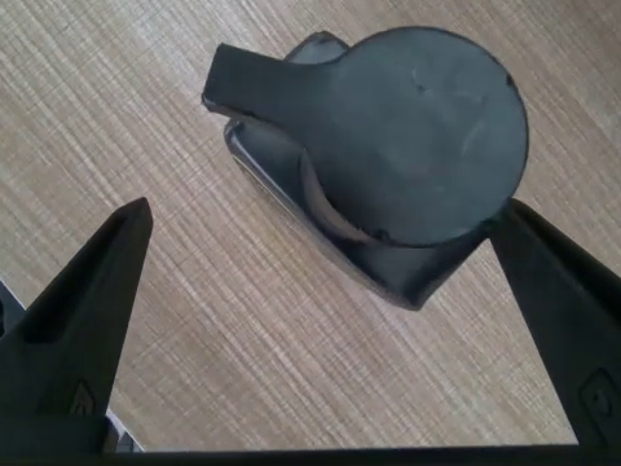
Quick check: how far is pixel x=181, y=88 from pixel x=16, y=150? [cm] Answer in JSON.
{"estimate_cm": 8.0}

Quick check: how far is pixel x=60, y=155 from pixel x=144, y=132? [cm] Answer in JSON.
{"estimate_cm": 4.0}

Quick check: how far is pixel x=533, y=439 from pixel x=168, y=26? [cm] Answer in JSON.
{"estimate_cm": 25.0}

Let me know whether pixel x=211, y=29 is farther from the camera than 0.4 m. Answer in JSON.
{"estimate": false}

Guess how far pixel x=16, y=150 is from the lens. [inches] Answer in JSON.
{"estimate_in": 7.2}

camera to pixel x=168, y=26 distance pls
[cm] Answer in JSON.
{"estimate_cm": 19.1}

